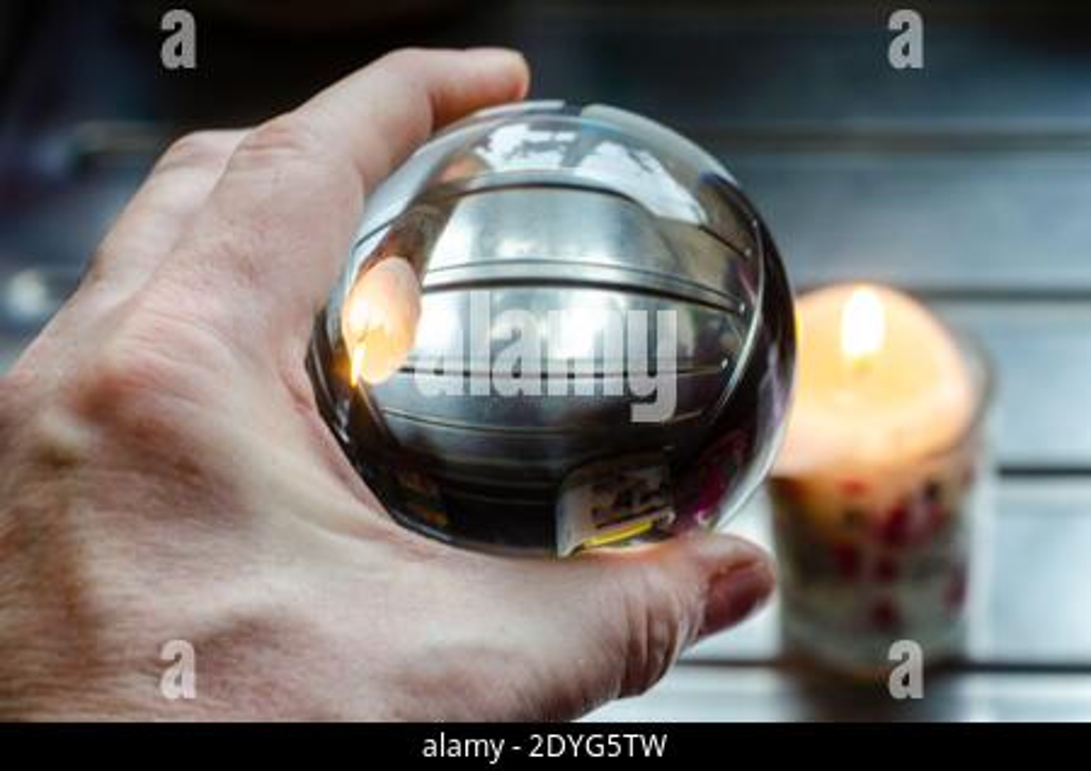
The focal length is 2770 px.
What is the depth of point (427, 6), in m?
0.829
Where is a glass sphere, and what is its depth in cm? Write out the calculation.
Pixel: (556, 335)
Opposite edges: (309, 360), (789, 311)
Span in the image = √((789 - 309)² + (360 - 311)²) = 482 px
Physical span ≈ 8.2 cm
Distance from the camera = focal length · physical span / span in the image = 2770 · 8.2 / 482 = 47.1 cm
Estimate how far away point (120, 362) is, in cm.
49.7
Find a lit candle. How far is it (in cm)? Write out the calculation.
Pixel: (874, 476)
Opposite edges: (869, 670), (878, 287)
Span in the image = √((878 - 869)² + (670 - 287)²) = 383 px
Physical span ≈ 8.7 cm
Distance from the camera = focal length · physical span / span in the image = 2770 · 8.7 / 383 = 62.9 cm
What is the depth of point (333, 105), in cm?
55.6
